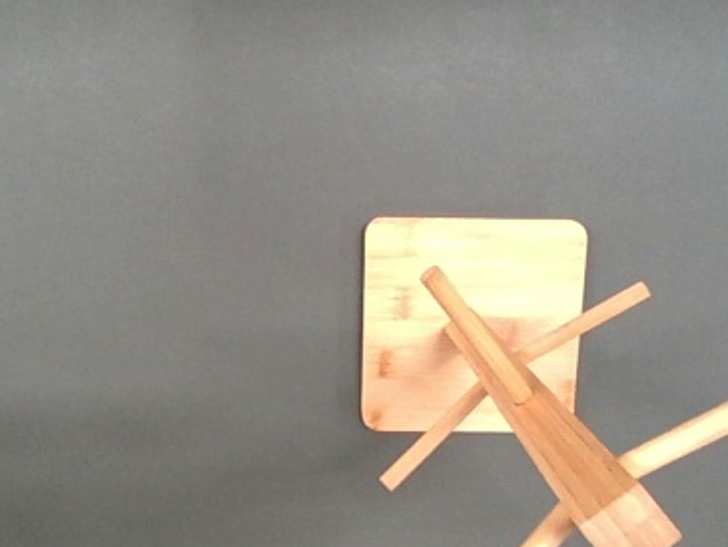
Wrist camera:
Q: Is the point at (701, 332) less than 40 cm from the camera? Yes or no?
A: no
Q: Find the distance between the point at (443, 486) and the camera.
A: approx. 59.6 cm
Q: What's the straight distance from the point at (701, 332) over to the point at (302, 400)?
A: approx. 30.5 cm
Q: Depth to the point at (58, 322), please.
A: approx. 57.0 cm
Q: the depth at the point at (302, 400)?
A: approx. 58.3 cm
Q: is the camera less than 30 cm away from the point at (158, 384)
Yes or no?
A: no
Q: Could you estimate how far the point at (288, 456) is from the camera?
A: approx. 58.8 cm
